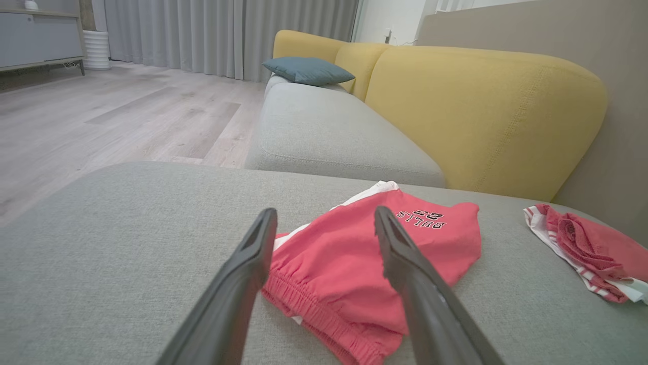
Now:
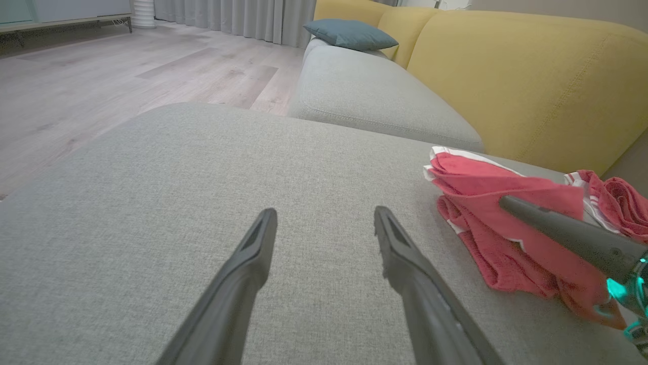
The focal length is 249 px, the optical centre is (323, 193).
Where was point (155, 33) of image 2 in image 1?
[110, 75]
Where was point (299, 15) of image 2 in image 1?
[260, 52]
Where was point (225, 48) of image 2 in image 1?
[185, 87]
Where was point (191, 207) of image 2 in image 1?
[111, 318]
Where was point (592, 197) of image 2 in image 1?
[550, 233]
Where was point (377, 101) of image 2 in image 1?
[337, 141]
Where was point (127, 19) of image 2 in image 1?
[79, 61]
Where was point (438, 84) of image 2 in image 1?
[395, 116]
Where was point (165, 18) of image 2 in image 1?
[122, 58]
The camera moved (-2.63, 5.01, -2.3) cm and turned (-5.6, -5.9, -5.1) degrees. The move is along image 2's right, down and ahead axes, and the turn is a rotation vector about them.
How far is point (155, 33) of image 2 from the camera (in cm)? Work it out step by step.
In image 1: (110, 75)
Lens distortion: too large to triangulate
Estimated depth ~ 244.3 cm
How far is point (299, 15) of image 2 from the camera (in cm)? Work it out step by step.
In image 1: (260, 52)
Lens distortion: small
Without the rotation = (260, 52) rotated by (5.6, 5.9, 5.1) degrees = (298, 17)
Disparity in y = 17 - 15 = 2 px, too small to triangulate
Estimated depth ~ 313.3 cm
